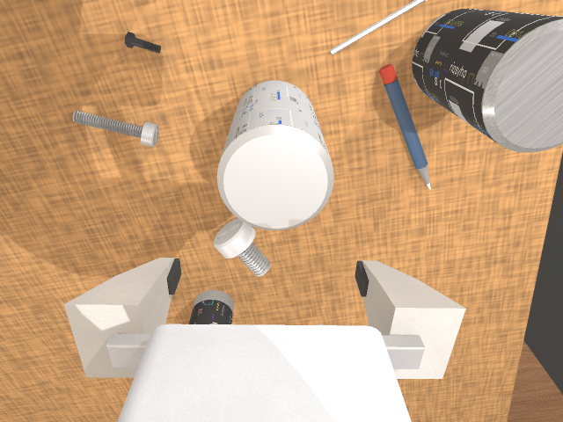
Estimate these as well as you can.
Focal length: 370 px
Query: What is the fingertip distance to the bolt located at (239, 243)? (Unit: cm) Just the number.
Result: 16.7
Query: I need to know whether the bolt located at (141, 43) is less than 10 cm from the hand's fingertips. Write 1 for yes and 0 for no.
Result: 0
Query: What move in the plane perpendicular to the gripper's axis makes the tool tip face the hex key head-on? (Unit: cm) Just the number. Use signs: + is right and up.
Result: (7.9, 9.4)
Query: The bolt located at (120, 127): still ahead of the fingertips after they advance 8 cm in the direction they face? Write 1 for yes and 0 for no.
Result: 1
